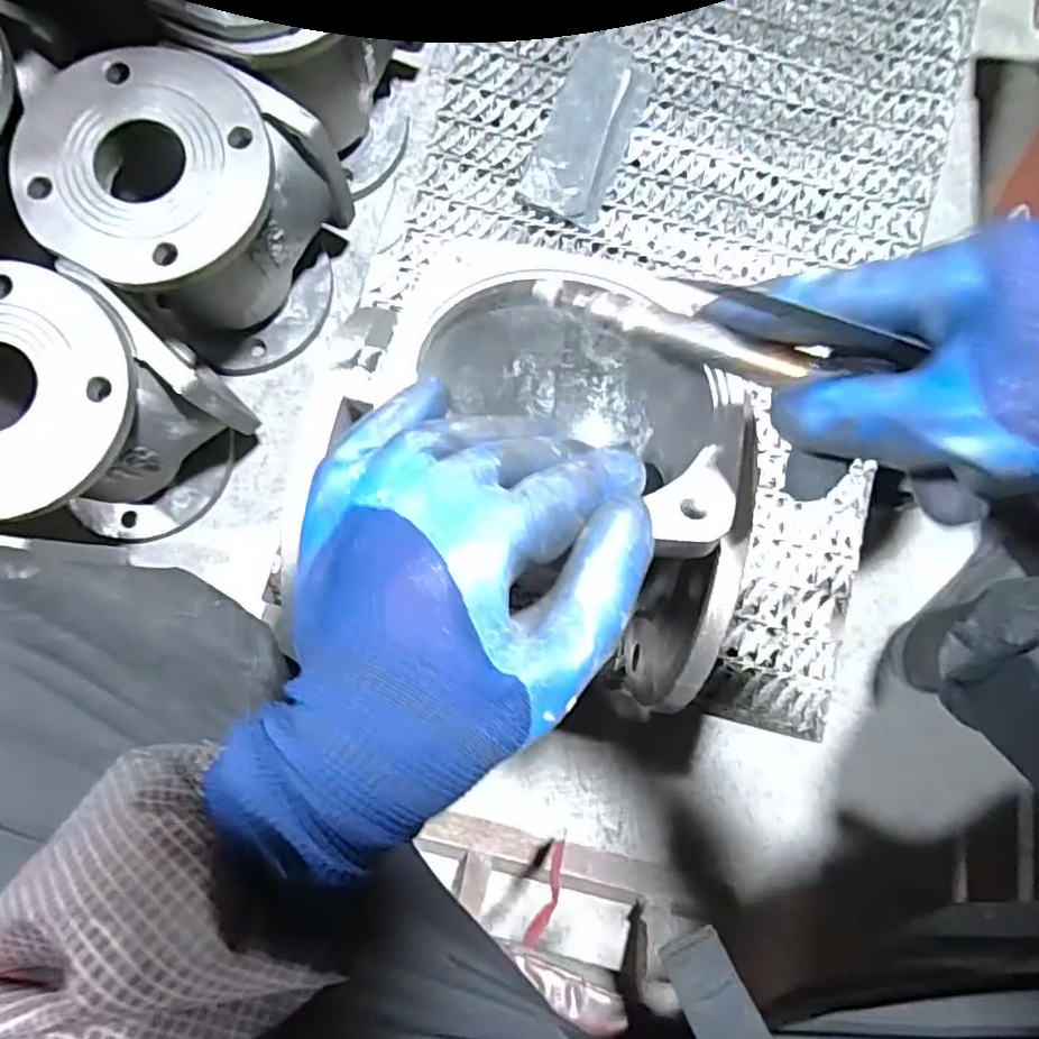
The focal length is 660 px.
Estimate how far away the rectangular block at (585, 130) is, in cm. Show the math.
Edges: (626, 46), (551, 213)
Real size ~ 13.3 cm
Apparent size = sqrt((626 - 551)**2 + (213 - 46)**2) = 183 px
Depth = focal length * real size / apparent size = 660 * 13.3 / 183 = 48.0 cm
